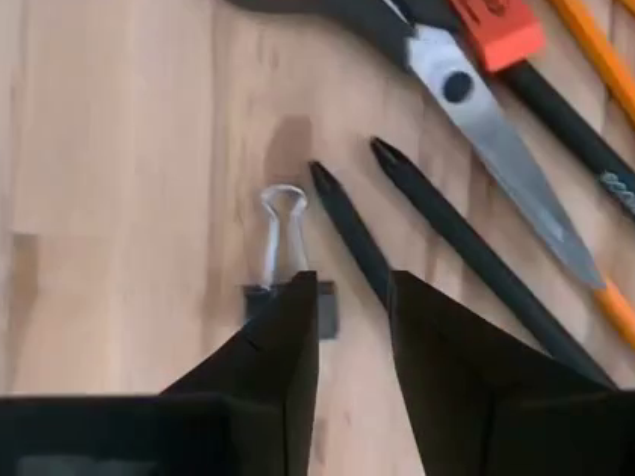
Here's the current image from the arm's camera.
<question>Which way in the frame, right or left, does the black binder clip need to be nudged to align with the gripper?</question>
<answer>right</answer>
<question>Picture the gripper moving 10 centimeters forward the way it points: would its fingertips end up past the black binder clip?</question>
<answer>yes</answer>
